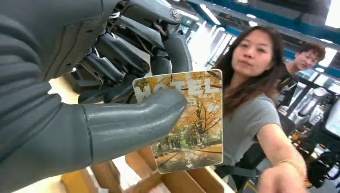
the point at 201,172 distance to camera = 33.2 cm
